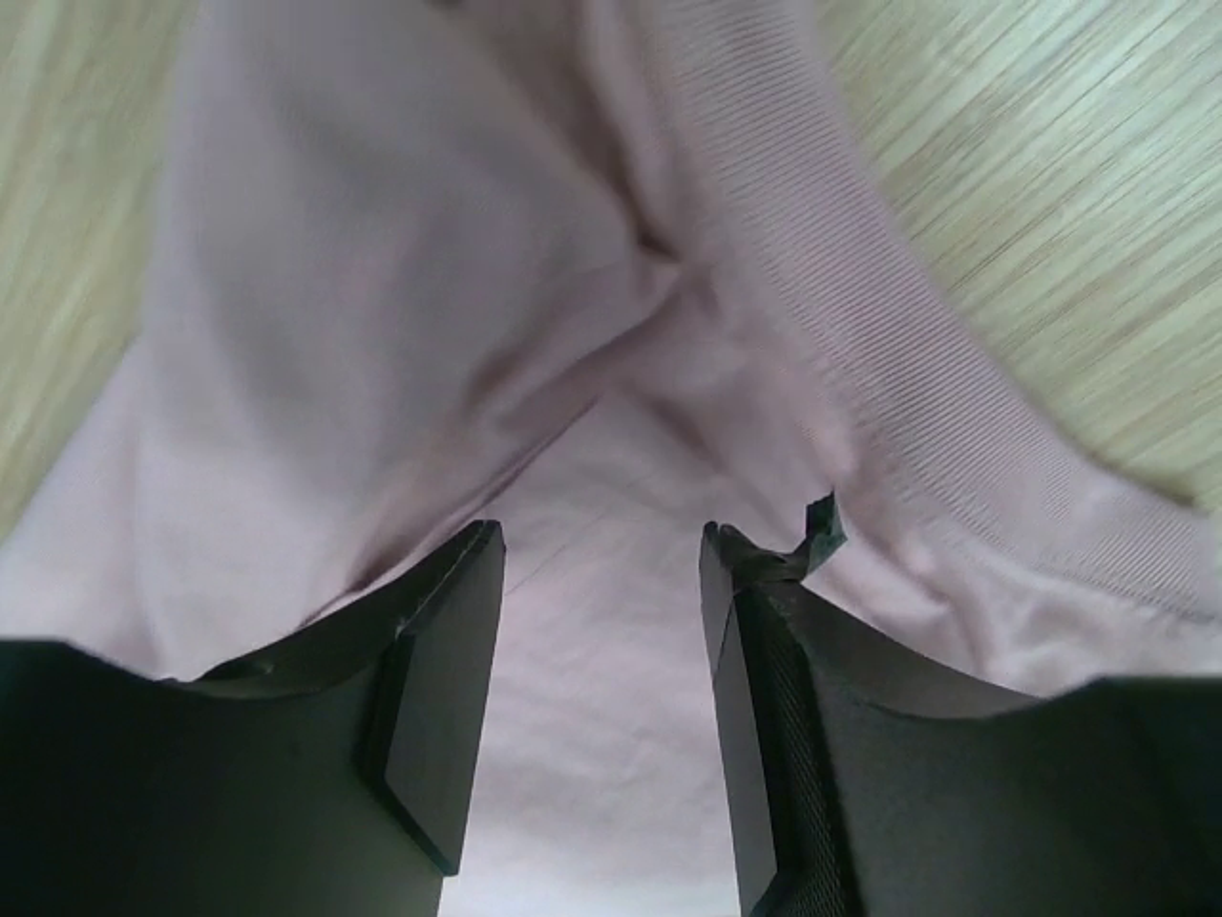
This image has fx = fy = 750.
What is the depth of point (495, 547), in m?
0.14
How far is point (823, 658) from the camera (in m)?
0.09
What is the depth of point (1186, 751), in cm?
3.2
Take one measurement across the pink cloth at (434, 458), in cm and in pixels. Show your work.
Physical span ≈ 22.1 cm
Edge pixels: (62, 458), (1083, 458)
Span in the image = 1083 - 62 = 1021 px
